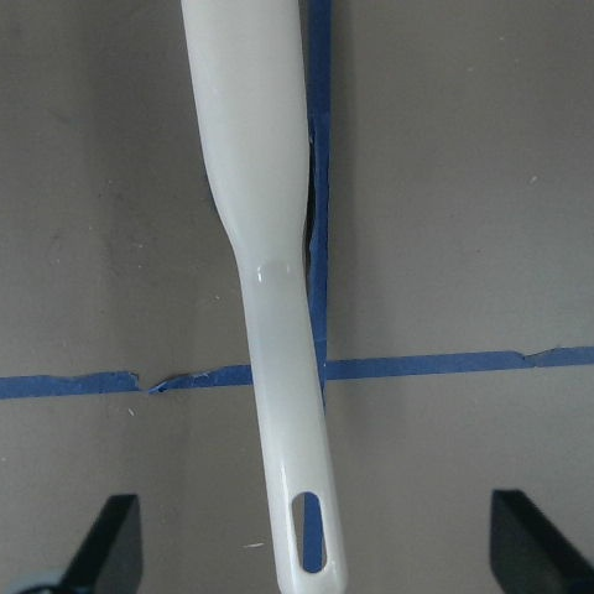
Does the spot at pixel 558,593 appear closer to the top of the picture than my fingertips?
No.
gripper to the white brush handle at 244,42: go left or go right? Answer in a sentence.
Relative to the end effector, the white brush handle at 244,42 falls on the left.
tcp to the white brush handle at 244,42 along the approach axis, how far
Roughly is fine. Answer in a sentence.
Counting only the direction the gripper points, the white brush handle at 244,42 is ahead of the jaw tips by 4 centimetres.
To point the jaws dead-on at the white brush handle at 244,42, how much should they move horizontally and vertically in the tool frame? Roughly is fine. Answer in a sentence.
In the gripper's own frame, pointing the fingers straight at the white brush handle at 244,42 calls for a shift of 2 centimetres to the left and 14 centimetres up.
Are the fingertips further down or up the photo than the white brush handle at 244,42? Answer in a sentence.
In the photo, the fingertips appear further down.
